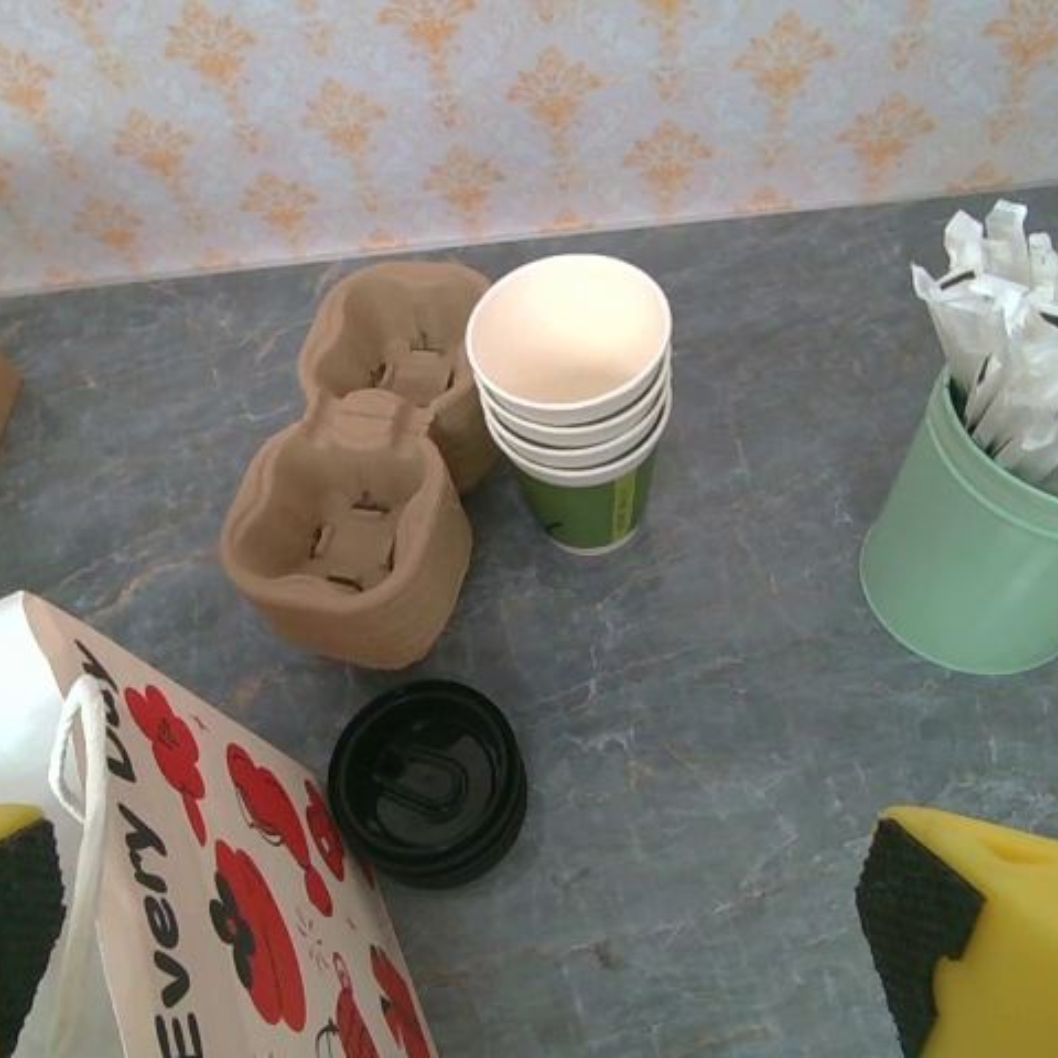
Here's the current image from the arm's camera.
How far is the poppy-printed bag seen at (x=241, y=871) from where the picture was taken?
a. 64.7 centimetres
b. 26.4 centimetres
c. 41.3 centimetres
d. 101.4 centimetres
b. 26.4 centimetres
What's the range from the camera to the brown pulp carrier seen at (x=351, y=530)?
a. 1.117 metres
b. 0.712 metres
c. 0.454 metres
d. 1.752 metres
c. 0.454 metres
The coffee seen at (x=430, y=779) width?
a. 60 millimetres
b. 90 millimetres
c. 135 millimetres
b. 90 millimetres
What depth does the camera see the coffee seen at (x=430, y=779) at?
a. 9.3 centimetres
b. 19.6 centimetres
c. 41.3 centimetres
c. 41.3 centimetres
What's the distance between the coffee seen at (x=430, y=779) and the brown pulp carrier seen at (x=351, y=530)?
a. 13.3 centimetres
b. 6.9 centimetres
a. 13.3 centimetres
